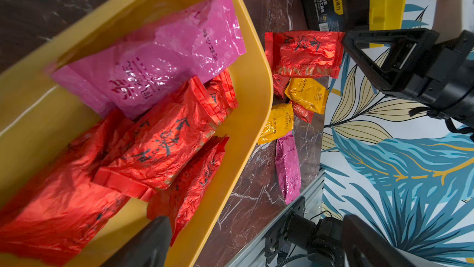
> The red tea bag at column 303, row 54: how far above or below the gripper axis, as the wrist camera sees it?
A: 51 millimeters down
B: 51 millimeters up
B
> in gripper frame, up/down to the shallow yellow plastic storage box at column 43, row 117?
A: 34 millimeters up
B: 34 millimeters down
A
> How far is it, along the gripper's heading, from the fingertips to the red tea bag at column 303, row 54?
A: 190 millimeters
B: 1033 millimeters
C: 334 millimeters
D: 587 millimeters
A
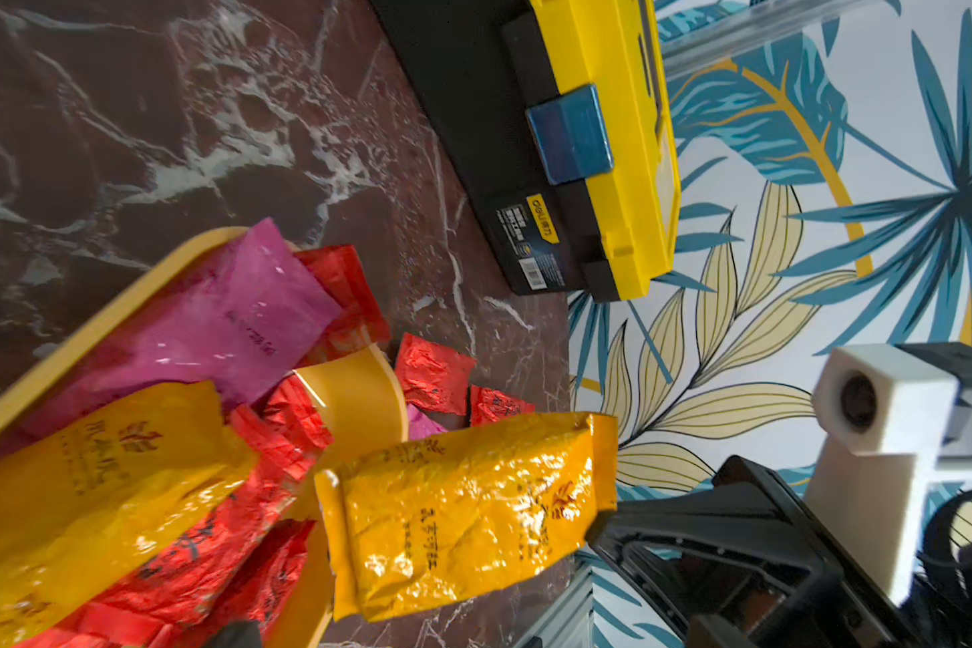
> How far is it, along the gripper's heading, from the fingertips to the orange-yellow tea bag at column 453, row 513?
A: 56 millimeters
B: 113 millimeters
C: 13 millimeters
D: 27 millimeters
A
